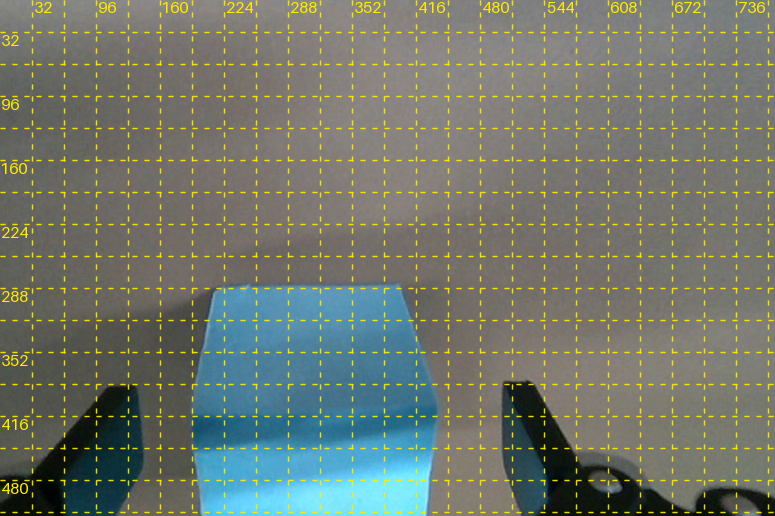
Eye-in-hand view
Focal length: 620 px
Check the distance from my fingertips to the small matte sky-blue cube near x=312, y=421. 2.0 cm
